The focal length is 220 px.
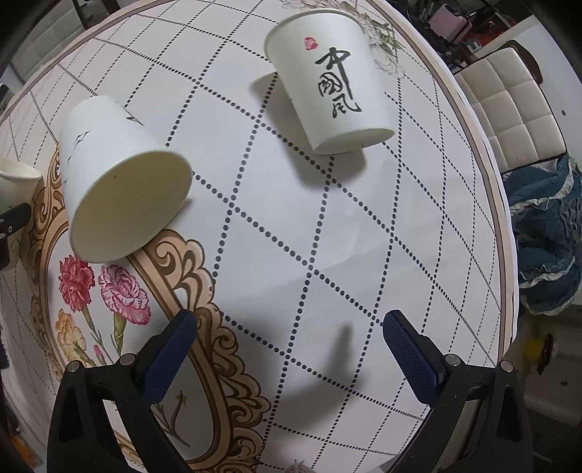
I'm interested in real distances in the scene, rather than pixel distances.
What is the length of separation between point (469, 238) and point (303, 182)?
0.182 meters

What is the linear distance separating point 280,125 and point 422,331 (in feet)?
0.661

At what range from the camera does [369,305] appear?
0.150 metres

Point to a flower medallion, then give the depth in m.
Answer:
(108, 291), 0.116 m

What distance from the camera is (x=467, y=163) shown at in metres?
0.179

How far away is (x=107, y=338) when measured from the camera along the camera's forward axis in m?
0.114

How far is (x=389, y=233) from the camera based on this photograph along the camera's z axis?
0.154 meters

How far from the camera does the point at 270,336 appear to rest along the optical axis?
0.137 metres

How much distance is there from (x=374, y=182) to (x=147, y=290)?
17.5 cm

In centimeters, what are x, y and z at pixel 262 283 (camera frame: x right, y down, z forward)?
(-1.7, 2.2, 13.7)

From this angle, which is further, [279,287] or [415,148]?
[415,148]

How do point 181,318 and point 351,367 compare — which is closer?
point 181,318

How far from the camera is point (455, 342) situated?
0.172 m

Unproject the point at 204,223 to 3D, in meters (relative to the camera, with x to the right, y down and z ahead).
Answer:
(-0.052, -0.015, 0.131)

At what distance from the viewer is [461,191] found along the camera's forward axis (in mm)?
173

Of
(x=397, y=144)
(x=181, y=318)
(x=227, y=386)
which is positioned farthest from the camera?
(x=397, y=144)

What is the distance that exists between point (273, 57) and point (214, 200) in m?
0.105

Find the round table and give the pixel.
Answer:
[484, 174]

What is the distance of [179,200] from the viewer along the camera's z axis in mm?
115
